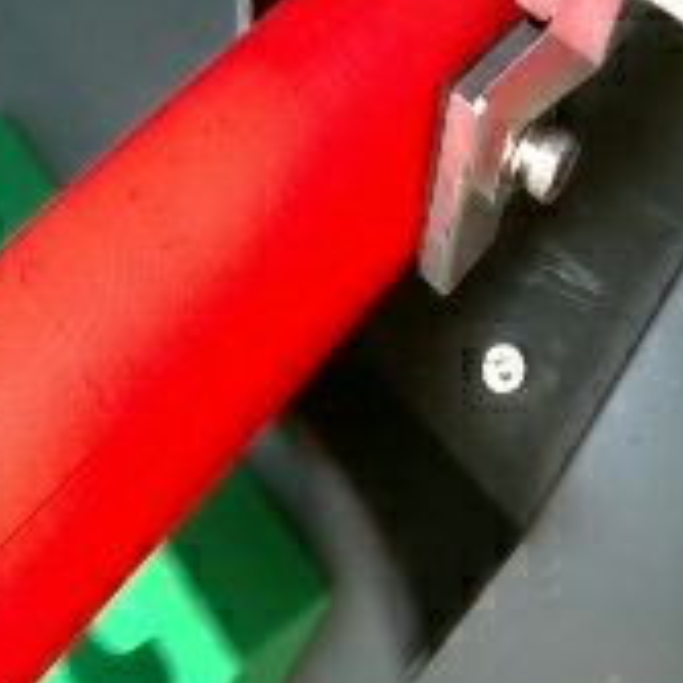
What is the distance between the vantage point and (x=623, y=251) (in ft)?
0.52

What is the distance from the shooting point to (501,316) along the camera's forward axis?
0.574 feet

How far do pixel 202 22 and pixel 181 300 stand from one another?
15.2 centimetres

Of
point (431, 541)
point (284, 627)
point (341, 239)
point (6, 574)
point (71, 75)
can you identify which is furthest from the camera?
point (71, 75)

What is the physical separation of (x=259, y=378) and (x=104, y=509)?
3.2cm

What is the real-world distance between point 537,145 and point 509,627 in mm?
112

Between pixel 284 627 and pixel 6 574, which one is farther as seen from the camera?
pixel 284 627

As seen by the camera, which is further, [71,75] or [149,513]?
[71,75]

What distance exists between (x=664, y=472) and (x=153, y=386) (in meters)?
0.13

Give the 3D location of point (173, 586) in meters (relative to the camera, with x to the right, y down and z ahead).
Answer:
(-0.047, 0.051, 0.180)

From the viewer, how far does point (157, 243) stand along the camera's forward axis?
10.9 cm

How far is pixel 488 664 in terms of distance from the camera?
18.8cm

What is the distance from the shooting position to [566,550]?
0.17m

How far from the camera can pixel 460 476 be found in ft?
0.57

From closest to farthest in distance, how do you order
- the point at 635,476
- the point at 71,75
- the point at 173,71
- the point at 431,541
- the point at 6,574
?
the point at 6,574 < the point at 431,541 < the point at 635,476 < the point at 173,71 < the point at 71,75

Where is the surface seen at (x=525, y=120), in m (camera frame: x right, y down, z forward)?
(0.032, -0.029, 0.111)

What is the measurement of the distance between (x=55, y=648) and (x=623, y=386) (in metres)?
0.14

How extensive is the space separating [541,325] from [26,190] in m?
0.21

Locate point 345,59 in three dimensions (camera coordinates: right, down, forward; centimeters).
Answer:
(0.1, -4.1, 12.2)

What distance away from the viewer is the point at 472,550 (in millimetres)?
152

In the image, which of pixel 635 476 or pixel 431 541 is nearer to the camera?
pixel 431 541

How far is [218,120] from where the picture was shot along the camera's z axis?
0.12 meters

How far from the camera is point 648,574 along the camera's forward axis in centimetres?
16.6
